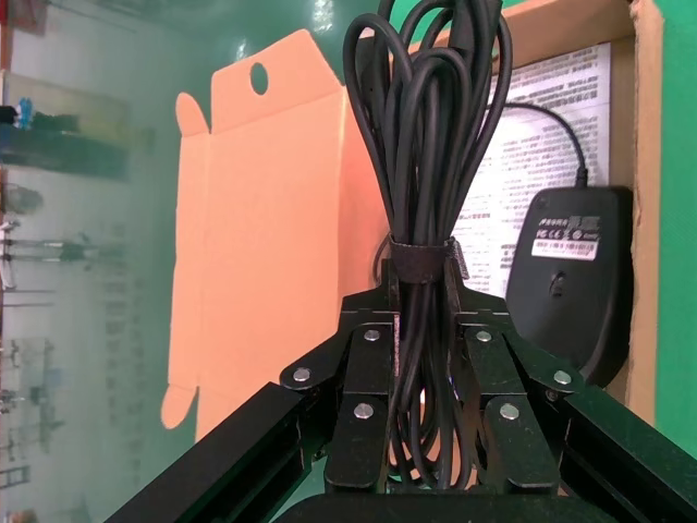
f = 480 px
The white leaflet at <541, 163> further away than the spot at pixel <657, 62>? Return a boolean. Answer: true
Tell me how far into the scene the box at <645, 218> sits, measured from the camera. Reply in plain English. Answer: The camera is separated from the box at <645, 218> by 7.5 inches.
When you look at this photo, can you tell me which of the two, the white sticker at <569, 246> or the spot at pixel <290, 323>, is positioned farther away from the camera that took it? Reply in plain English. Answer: Of the white sticker at <569, 246> and the spot at pixel <290, 323>, the one farther from the camera is the spot at pixel <290, 323>.
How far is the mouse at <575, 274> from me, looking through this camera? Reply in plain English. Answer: In this image, the depth of the mouse at <575, 274> is roughly 8.3 inches.
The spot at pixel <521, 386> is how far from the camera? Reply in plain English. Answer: The depth of the spot at pixel <521, 386> is 3.9 inches.
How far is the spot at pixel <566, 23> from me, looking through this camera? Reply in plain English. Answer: The spot at pixel <566, 23> lies at roughly 8.5 inches from the camera.
